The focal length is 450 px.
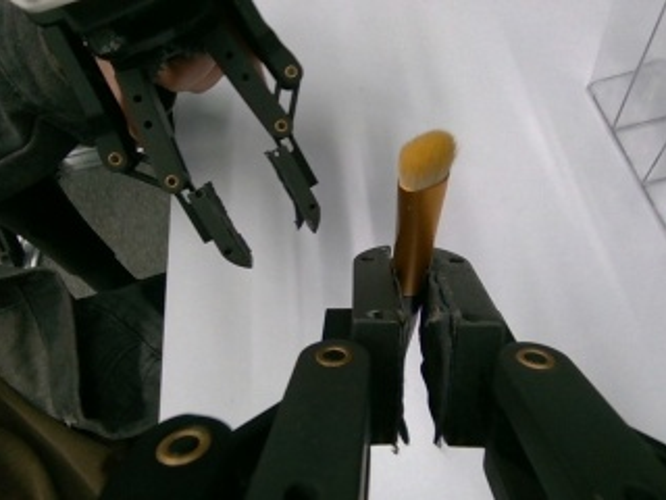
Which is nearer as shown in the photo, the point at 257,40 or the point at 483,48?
the point at 257,40

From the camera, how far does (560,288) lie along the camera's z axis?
23.4cm

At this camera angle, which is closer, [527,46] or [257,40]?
[257,40]

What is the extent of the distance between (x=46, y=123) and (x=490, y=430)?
1.047 ft

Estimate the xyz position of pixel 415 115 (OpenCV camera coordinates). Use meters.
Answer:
(0.057, -0.092, 0.308)

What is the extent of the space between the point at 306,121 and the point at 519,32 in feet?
0.550

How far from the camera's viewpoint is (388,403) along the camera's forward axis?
77 millimetres

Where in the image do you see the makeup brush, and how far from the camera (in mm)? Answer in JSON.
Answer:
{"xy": [417, 213], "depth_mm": 83}

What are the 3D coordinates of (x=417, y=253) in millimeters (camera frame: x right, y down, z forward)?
(17, 1, 90)

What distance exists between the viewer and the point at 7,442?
311 mm

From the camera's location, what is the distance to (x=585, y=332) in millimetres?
222

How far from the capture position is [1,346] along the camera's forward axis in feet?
1.114

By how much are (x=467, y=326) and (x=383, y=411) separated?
0.82 inches

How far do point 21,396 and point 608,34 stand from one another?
45.4 cm

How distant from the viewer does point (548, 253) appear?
0.244 m

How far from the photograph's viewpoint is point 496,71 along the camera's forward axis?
30.8 cm

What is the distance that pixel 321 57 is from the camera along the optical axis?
0.355 m

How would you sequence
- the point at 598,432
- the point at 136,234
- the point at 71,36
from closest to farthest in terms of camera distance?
the point at 598,432 < the point at 71,36 < the point at 136,234
